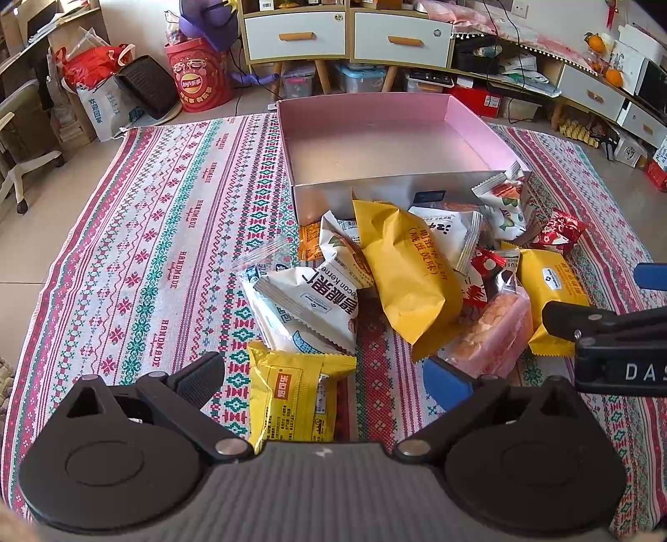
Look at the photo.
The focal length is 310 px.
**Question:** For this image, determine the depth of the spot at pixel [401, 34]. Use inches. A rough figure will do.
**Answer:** 32 in

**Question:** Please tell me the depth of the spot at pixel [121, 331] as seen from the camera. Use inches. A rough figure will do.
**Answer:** 9 in

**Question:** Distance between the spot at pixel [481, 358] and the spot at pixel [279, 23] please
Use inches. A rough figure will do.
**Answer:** 47 in

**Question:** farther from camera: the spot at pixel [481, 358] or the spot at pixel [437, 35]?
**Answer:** the spot at pixel [437, 35]

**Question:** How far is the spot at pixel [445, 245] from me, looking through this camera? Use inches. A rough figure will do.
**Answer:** 8 in

